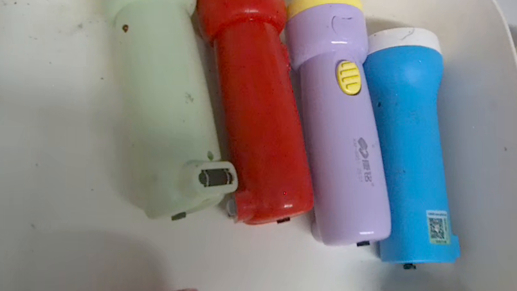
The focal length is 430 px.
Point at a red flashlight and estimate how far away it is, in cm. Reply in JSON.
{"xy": [242, 13], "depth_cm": 20.8}
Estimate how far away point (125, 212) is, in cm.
19.0
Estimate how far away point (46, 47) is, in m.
0.204
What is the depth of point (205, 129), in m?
0.183
